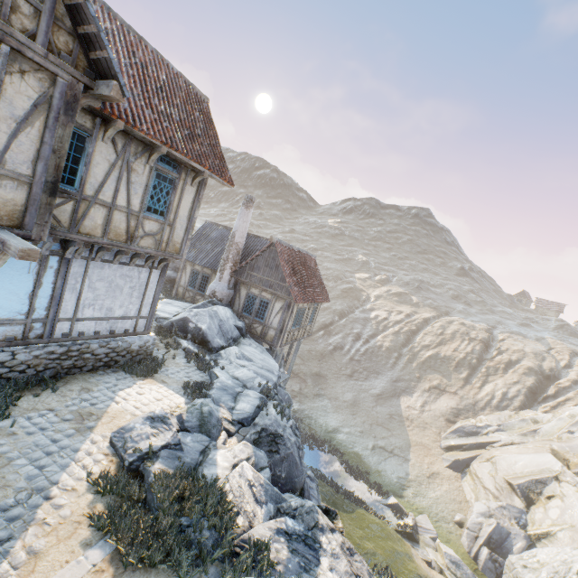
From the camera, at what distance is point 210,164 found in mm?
9375

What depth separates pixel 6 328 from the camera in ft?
22.7

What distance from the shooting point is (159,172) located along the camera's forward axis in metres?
8.30

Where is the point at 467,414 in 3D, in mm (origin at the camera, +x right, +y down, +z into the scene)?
(19962, 14100, 32344)

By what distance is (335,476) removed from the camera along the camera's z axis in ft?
73.9

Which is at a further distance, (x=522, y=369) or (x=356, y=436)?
(x=522, y=369)

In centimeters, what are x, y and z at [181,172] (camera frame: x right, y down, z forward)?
(-328, -359, 887)

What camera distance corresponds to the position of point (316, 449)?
25.1 meters

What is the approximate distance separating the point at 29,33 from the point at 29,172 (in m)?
2.10

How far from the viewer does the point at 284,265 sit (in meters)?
16.7

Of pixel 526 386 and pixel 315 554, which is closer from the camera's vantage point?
pixel 315 554

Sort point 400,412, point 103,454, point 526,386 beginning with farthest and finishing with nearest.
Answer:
point 526,386 > point 400,412 > point 103,454

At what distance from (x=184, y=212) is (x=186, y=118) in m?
3.01

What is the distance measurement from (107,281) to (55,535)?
20.0 ft

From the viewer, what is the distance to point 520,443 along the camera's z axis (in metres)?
25.5

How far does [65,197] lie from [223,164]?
520 cm

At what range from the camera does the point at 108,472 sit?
5418mm

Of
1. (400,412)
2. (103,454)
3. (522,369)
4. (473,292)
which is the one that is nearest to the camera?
(103,454)

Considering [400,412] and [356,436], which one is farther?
[400,412]

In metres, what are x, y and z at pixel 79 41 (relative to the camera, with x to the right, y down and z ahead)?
(-3.66, -4.33, 5.06)

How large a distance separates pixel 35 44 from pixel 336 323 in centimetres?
4539

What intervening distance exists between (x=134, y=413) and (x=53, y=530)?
3.25 meters

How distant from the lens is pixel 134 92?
7.44m
